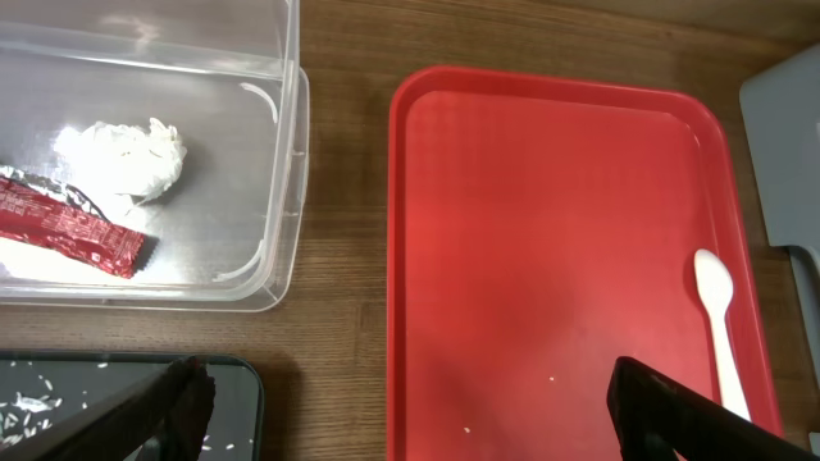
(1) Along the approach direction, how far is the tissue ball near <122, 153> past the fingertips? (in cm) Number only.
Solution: 18.3
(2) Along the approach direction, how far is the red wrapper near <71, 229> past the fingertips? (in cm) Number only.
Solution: 16.1
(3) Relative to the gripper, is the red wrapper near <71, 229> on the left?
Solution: Yes
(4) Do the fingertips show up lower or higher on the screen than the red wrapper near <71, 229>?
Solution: Lower
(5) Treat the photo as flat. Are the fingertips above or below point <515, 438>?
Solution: Above
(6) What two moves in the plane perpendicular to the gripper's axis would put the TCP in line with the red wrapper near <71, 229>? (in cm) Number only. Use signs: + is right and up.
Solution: -21.2, -4.0
